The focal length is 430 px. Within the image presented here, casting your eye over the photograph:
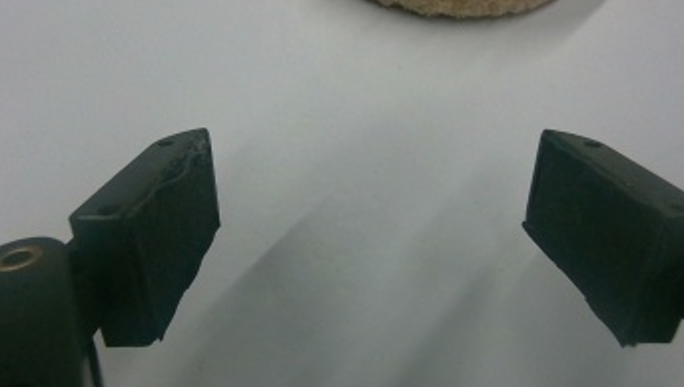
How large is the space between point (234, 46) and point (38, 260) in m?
0.110

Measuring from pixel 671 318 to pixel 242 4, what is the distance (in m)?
0.165

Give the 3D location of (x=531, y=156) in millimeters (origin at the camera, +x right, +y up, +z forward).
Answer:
(58, 11, 132)

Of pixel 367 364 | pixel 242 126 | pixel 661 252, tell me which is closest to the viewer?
pixel 661 252

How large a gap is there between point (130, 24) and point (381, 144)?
109 mm

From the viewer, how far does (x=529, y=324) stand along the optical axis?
10.7 cm

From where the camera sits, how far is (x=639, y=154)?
13.2 cm

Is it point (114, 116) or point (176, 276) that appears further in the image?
point (114, 116)

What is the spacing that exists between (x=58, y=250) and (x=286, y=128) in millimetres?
80

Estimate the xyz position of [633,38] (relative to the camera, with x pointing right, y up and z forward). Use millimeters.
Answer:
(109, 58, 157)

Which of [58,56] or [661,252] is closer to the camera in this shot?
[661,252]

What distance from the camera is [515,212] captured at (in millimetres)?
123

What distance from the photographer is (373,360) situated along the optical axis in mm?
104

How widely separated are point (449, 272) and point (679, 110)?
100 millimetres

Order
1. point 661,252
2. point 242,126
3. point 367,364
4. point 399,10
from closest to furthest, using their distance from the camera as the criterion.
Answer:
point 661,252 < point 367,364 < point 242,126 < point 399,10

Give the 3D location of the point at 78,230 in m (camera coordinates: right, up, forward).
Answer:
(-0.041, -0.006, 0.068)

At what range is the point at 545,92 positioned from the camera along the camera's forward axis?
0.144 m

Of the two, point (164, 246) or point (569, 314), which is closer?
point (164, 246)

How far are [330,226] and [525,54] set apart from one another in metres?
0.097

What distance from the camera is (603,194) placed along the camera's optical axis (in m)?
0.078

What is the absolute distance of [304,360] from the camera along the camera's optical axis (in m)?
0.104

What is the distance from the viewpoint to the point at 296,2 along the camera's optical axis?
16.8 cm

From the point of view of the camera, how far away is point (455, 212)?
0.403ft
